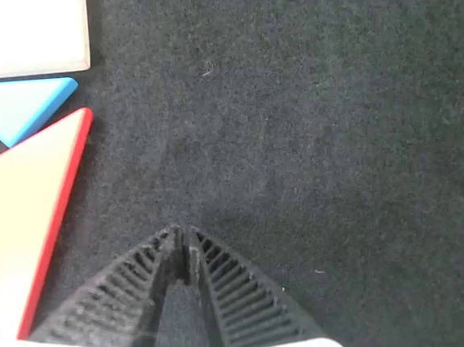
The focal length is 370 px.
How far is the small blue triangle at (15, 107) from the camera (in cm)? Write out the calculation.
True span ≈ 2.3 cm
Endpoints: (13, 80), (18, 141)
Apparent span = √((18 − 13)² + (141 − 80)²) = 61 px
Depth = focal length × true span / apparent span = 370 × 2.3 / 61 = 14.0 cm
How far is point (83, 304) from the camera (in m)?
0.09
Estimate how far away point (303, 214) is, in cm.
13.4
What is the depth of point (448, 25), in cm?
13.6
